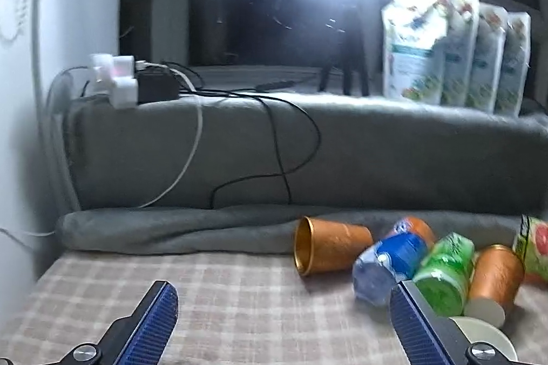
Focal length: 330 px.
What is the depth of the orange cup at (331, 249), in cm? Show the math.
Real size ≈ 5.9 cm
Edges: (328, 271), (336, 222)
Size in pixels = √((336 − 328)² + (271 − 222)²) = 50 px
Distance from the camera = focal length × real size ÷ size in pixels = 330 × 5.9 ÷ 50 = 38.9 cm
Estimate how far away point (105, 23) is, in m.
0.560
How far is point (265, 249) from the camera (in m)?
0.437
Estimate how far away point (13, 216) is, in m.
0.352
